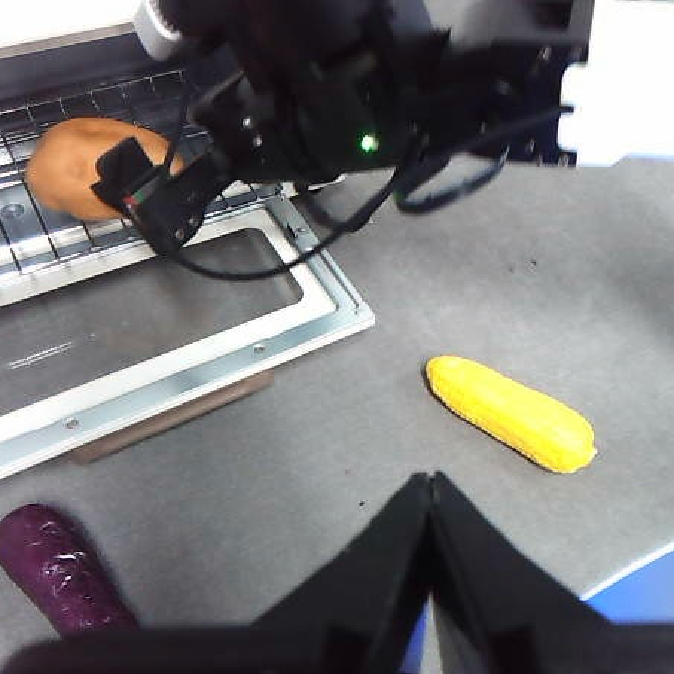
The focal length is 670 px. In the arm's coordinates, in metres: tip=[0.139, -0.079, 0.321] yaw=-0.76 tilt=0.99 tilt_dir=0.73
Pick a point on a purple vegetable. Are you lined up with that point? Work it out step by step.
Purple vegetable: pixel (40, 549)
Where the gripper would land, going straight down: below the picture
Gap right in the picture ≈ -0.184 m
Gap up in the picture ≈ 0.088 m
Picture right, in the arm's axes = (cos(yaw), sin(yaw)) = (cos(-0.76), sin(-0.76)) = (0.725, -0.689)
Picture up, in the arm's axes = (-sin(yaw), cos(yaw)) = (0.689, 0.725)
Move = gap right × picture right + gap up × picture up = -0.184 × (0.725, -0.689) + 0.088 × (0.689, 0.725) = (-0.073, 0.191) m
Goal = tip + move = (0.139, -0.079) + (-0.073, 0.191) = (0.066, 0.112) m
Length of the move = √((-0.073)² + 0.191²) = 0.204 m
Lined up (within 0.02 m)? 0.204 ≥ 0.02, so no
